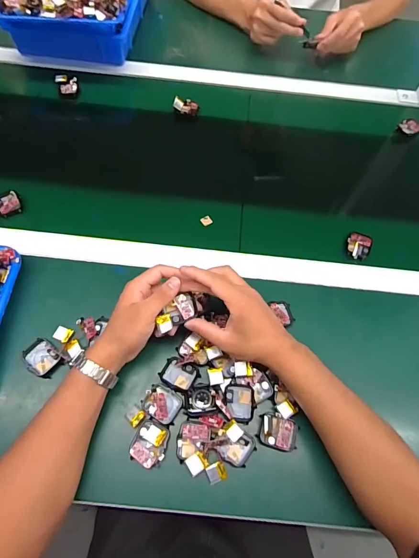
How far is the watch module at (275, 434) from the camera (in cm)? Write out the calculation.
Edge pixels: (258, 434), (296, 434)
Physical span ~ 4.7 cm
Span in pixels = 296 - 258 = 38 px
Focal length ~ 350 px
Depth = focal length * physical span / span in pixels = 350 * 4.7 / 38 = 43.3 cm
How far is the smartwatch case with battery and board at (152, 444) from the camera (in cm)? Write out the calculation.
Edge pixels: (159, 424), (141, 465)
Physical span ~ 5.4 cm
Span in pixels = sqrt((159 - 141)**2 + (465 - 424)**2) = 45 px
Depth = focal length * physical span / span in pixels = 350 * 5.4 / 45 = 42.0 cm
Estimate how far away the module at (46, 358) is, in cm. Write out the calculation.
Edge pixels: (28, 370), (55, 345)
Physical span ~ 4.8 cm
Span in pixels = sqrt((55 - 28)**2 + (370 - 345)**2) = 37 px
Depth = focal length * physical span / span in pixels = 350 * 4.8 / 37 = 45.4 cm
